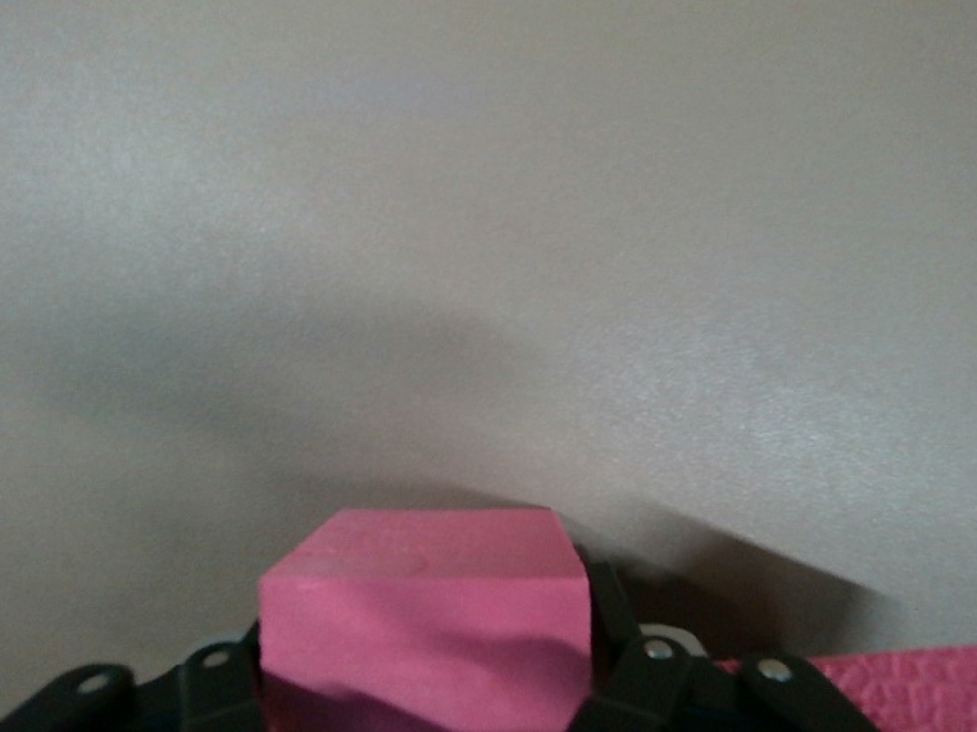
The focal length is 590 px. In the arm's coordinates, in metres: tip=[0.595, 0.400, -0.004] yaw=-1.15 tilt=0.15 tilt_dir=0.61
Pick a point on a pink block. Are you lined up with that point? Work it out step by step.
Pink block: pixel (408, 621)
Spot straight below the gripper: (453, 583)
Offset right in the image ≈ -0.003 m
Offset up in the image ≈ 0.013 m (as if seen from straight overhead; perspective puts the point's pixel below the landing spot)
Image right, in the arm's axes = (cos(yaw), sin(yaw)) = (cos(-1.15), sin(-1.15)) = (0.408, -0.913)
Image up, in the arm's axes = (-sin(yaw), cos(yaw)) = (0.913, 0.408)
Move = offset right × image right + offset up × image up = -0.003 × (0.408, -0.913) + 0.013 × (0.913, 0.408) = (0.011, 0.008) m
Goal = tip + move = (0.595, 0.400) + (0.011, 0.008) = (0.606, 0.408) m
Length of the move = √(0.011² + 0.008²) = 0.014 m
Lined up (within 0.02 m)? 0.014 < 0.02, so yes
